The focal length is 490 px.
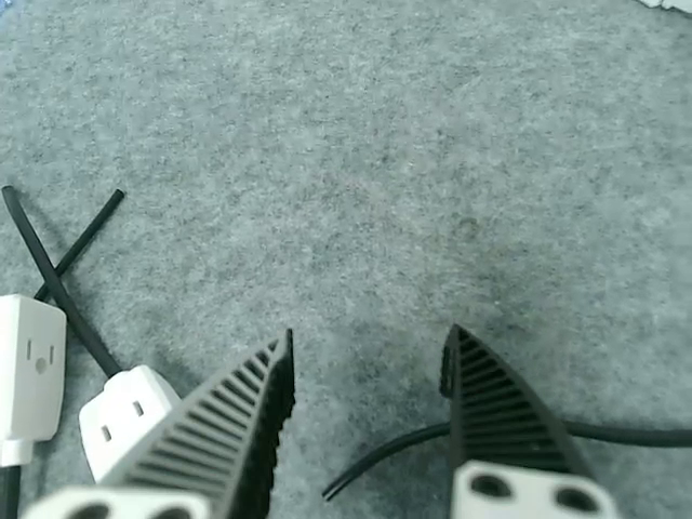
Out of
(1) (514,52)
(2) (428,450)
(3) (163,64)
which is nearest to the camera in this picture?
(2) (428,450)

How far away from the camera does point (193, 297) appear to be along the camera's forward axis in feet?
0.642

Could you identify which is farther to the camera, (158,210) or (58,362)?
(158,210)

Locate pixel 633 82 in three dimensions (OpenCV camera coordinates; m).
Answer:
(0.134, -0.083, 0.227)

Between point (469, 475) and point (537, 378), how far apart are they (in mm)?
105

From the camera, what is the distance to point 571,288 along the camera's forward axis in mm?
181

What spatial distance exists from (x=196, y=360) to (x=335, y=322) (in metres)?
0.054

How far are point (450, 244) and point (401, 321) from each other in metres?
0.039

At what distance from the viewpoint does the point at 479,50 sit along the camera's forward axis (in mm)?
247

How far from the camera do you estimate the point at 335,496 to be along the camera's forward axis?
15.6 cm

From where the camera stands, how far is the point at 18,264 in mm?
215

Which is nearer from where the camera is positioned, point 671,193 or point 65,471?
point 65,471

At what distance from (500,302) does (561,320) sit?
0.072 ft

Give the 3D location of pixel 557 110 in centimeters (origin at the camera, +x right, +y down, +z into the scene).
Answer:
(9.8, -6.9, 22.3)

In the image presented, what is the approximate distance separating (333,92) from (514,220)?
0.110m

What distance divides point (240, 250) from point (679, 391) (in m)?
0.167

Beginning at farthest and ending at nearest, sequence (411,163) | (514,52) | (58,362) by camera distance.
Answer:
(514,52), (411,163), (58,362)

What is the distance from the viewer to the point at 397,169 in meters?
0.216

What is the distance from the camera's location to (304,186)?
0.711 ft

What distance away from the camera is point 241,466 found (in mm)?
81

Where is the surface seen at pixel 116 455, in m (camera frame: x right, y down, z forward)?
(-0.068, 0.058, 0.146)

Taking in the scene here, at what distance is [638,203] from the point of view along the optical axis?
19.6cm

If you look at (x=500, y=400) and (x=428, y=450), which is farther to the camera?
(x=428, y=450)
